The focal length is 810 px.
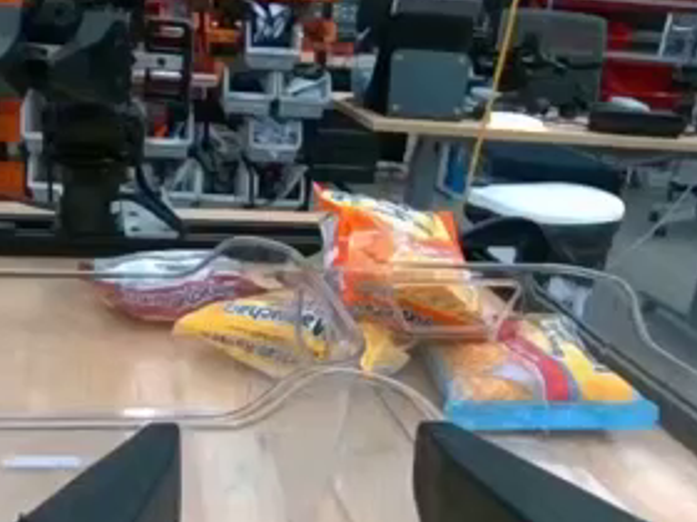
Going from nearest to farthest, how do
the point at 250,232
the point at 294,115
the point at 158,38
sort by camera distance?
the point at 158,38 < the point at 250,232 < the point at 294,115

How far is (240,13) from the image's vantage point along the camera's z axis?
2.190m

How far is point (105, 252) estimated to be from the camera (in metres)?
0.702

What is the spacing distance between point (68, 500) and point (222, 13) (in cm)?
225.0

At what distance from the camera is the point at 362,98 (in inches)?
95.76

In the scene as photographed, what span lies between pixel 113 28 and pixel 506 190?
196.1 centimetres

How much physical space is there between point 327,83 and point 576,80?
1045 millimetres

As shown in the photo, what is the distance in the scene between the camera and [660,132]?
2598 millimetres

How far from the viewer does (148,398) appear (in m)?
0.474

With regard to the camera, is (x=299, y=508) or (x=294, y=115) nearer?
(x=299, y=508)

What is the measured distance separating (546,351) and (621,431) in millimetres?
64

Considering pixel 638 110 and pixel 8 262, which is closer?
pixel 8 262

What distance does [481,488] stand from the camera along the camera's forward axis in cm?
8.5

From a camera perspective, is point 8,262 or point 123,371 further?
point 8,262

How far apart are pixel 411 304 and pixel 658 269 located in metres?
3.401

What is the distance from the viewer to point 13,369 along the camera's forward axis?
483 mm

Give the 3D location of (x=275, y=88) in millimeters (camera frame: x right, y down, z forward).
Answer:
(-214, -478, 2257)

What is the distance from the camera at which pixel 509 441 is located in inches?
19.07

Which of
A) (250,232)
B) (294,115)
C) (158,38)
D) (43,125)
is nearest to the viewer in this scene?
(158,38)

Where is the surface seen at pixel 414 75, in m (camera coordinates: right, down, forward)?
(0.169, -0.514, 2.334)

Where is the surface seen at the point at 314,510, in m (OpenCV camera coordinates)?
(-0.017, 0.117, 0.370)

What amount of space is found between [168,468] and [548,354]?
464mm

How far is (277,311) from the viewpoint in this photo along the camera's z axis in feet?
1.717
